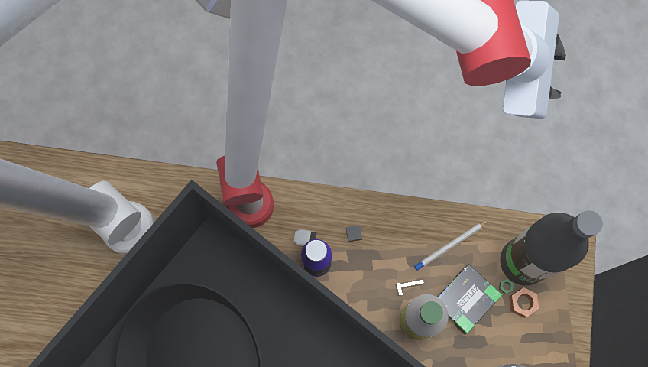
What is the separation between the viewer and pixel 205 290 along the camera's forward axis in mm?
1059

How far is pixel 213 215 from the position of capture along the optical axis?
116.0 centimetres

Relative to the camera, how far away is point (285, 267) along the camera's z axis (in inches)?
41.30

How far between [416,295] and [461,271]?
8.1cm

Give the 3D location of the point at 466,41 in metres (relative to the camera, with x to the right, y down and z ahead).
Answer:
(0.110, -0.110, 0.575)

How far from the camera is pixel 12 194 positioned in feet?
2.484

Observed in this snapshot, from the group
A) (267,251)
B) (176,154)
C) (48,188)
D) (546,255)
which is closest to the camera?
(48,188)

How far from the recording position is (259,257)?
1169 millimetres

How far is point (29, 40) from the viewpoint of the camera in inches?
88.07

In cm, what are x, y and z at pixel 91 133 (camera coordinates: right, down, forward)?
(-67.7, -14.6, 216.3)

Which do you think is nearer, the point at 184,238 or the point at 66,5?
the point at 184,238

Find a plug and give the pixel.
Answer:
[303,237]

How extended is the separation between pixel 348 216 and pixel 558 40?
50.4 cm

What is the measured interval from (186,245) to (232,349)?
19.4cm

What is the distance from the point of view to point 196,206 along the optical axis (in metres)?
1.095

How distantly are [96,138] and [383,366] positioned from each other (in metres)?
1.340

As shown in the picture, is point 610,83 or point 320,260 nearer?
point 320,260

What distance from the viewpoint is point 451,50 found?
2225mm

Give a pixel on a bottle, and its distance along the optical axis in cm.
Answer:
[423, 317], 99.5 cm
